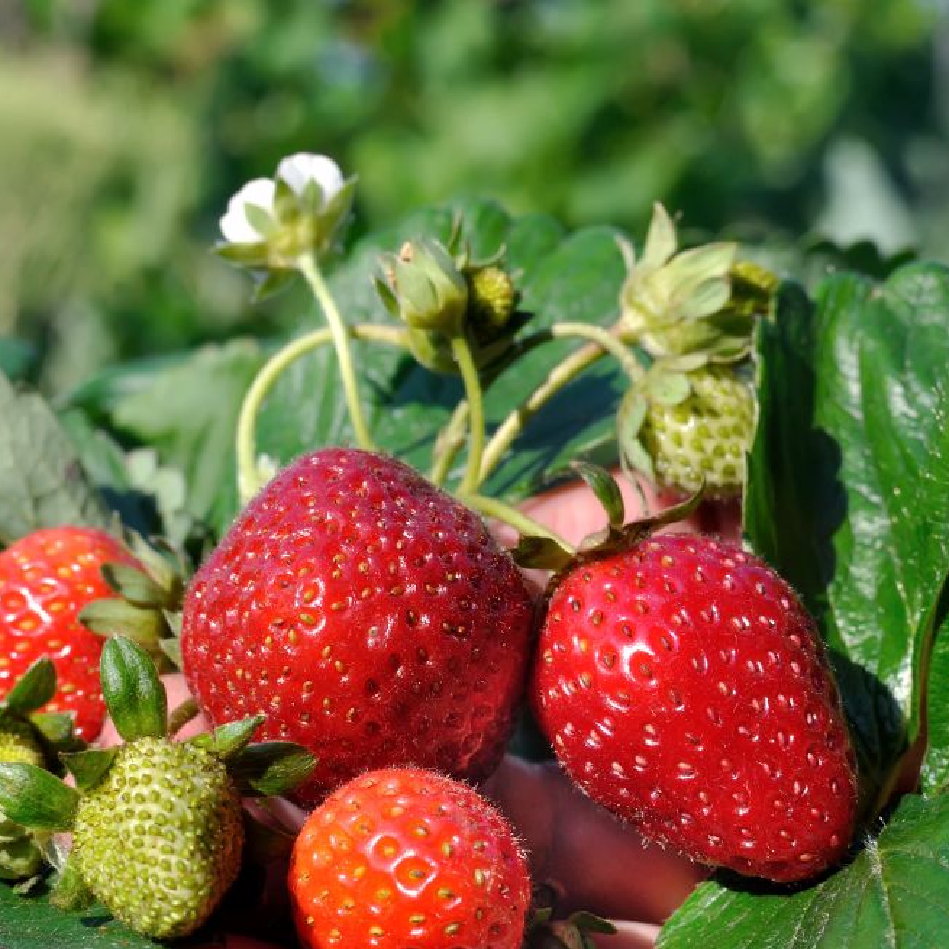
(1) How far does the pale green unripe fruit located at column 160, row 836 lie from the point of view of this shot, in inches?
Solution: 10.4 in
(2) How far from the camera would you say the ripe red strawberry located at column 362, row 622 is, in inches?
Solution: 10.9 in
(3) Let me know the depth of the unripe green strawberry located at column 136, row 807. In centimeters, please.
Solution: 26.4 cm
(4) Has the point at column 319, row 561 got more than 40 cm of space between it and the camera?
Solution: no
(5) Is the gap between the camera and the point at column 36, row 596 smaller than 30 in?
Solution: yes
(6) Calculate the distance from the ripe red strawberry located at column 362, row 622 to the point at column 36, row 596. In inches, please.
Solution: 1.7 in
